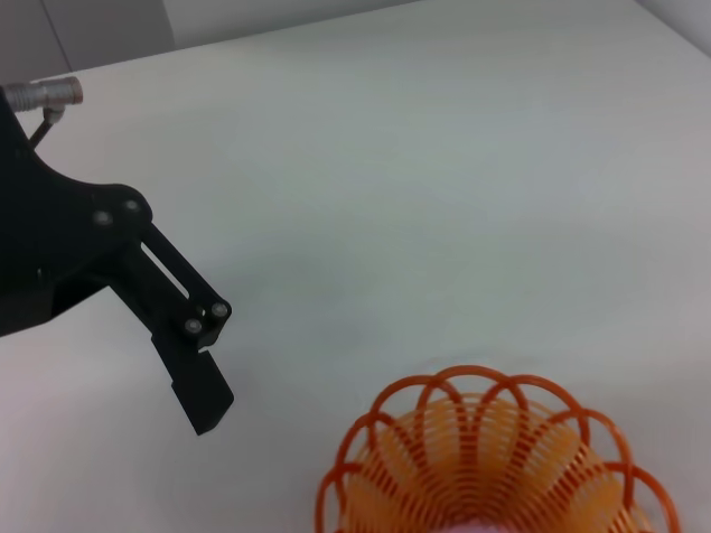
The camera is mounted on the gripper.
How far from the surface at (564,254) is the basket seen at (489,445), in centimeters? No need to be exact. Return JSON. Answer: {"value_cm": 14}
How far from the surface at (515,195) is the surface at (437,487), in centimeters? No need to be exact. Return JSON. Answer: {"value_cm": 21}
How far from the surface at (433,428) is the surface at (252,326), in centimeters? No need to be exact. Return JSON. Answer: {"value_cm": 13}
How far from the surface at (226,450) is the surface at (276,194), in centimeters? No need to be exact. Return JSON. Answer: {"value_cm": 19}
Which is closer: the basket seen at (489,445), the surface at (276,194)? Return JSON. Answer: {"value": "basket seen at (489,445)"}
